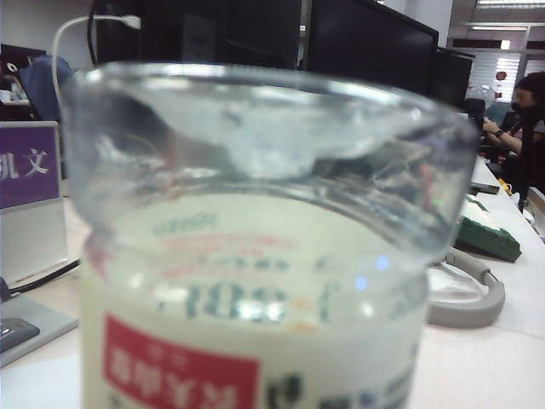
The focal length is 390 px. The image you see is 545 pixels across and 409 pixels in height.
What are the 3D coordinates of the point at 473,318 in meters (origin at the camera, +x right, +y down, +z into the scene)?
(0.195, 0.114, 0.391)

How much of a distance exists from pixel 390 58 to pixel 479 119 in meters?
0.307

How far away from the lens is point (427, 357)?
0.340 meters

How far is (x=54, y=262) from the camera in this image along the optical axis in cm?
45.4

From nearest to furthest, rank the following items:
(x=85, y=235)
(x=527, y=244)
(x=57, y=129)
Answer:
(x=57, y=129) < (x=85, y=235) < (x=527, y=244)

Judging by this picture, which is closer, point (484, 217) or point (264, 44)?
point (484, 217)

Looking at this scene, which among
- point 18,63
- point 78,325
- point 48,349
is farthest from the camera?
point 18,63

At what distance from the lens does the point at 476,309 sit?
0.390 m

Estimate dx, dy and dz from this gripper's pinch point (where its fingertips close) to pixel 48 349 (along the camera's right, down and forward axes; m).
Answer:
(-0.177, 0.079, 0.219)

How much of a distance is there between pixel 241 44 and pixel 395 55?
465 mm

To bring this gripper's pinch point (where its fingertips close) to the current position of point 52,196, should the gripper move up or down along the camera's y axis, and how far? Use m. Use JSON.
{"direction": "up", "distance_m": 0.048}

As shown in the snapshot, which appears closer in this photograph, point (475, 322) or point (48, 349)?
point (48, 349)

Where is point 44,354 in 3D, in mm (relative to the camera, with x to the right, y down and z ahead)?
(-187, 119, 308)

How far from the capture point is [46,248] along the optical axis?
0.441 meters

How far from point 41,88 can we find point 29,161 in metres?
2.588

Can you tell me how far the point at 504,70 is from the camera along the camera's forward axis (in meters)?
4.957

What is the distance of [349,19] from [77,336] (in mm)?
911

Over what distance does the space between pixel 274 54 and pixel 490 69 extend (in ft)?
16.233

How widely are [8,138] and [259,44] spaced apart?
768 millimetres

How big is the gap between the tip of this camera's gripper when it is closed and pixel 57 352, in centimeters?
28.5

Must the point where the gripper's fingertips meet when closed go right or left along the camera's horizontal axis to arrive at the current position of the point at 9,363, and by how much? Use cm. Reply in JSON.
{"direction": "left", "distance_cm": 19.7}

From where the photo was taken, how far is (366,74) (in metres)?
1.054

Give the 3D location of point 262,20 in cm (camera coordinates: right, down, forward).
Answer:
(-4.4, -47.9, 100.8)

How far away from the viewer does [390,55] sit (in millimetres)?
1109

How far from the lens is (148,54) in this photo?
2.371ft

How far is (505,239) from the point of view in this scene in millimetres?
577

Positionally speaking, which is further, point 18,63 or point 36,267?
point 18,63
